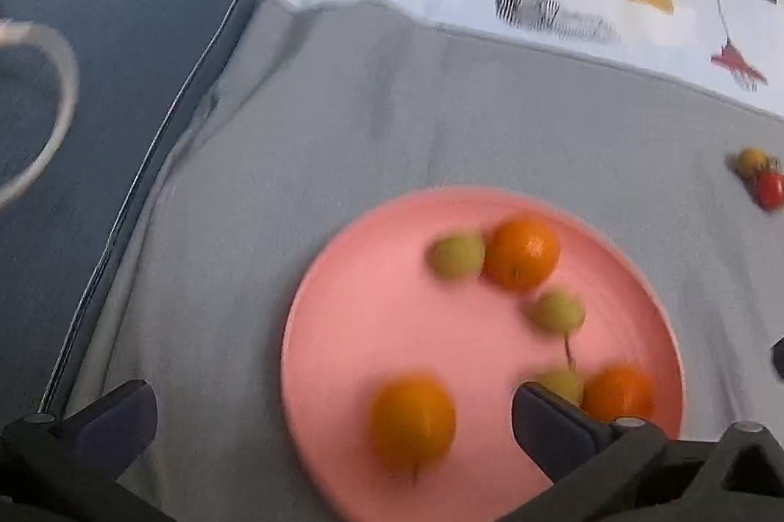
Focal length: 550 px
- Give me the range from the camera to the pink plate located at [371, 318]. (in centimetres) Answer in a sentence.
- Measured from the camera, the pink plate located at [371, 318] is 26.1 cm away.
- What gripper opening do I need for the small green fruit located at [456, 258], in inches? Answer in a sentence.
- A gripper closing on the small green fruit located at [456, 258] needs an opening of about 1.2 in.
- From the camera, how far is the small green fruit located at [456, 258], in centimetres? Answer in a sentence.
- The camera is separated from the small green fruit located at [456, 258] by 27.2 cm.
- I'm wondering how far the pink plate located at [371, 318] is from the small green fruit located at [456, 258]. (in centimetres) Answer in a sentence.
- From the small green fruit located at [456, 258] to the pink plate located at [371, 318] it is 5.3 cm.
